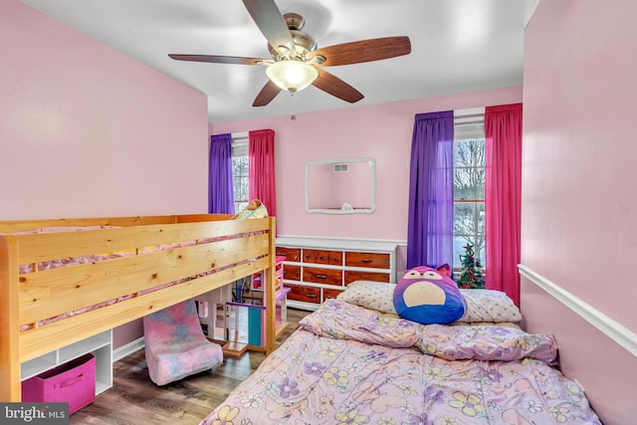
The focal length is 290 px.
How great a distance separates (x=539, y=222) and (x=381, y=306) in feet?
3.83

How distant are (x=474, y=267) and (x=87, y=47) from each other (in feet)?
12.8

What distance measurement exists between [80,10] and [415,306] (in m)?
2.92

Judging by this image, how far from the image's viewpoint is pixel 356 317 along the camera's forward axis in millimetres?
2068

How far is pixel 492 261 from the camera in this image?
3045 mm

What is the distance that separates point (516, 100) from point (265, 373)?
343 centimetres

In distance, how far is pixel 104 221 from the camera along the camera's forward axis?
2217 mm

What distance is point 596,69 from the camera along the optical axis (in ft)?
3.86

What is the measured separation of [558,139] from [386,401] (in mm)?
1544

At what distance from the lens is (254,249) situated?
7.43 ft

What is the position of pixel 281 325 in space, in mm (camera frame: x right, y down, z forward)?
(-365, 1109, 2869)

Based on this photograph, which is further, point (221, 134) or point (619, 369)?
point (221, 134)

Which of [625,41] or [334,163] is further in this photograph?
[334,163]

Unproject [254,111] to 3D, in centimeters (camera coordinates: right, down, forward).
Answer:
(-86, -134, 392)

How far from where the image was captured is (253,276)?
2.80 meters

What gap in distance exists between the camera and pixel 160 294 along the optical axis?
1.52 meters

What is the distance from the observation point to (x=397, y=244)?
351 cm

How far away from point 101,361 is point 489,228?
3.55 m

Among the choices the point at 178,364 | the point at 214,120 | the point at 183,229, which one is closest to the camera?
the point at 183,229

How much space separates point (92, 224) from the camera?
2127 millimetres

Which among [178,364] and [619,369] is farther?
[178,364]

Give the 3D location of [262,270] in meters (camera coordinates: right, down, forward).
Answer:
(-0.46, 0.48, 2.42)

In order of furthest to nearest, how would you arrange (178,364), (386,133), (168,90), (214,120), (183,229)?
(214,120)
(386,133)
(168,90)
(178,364)
(183,229)
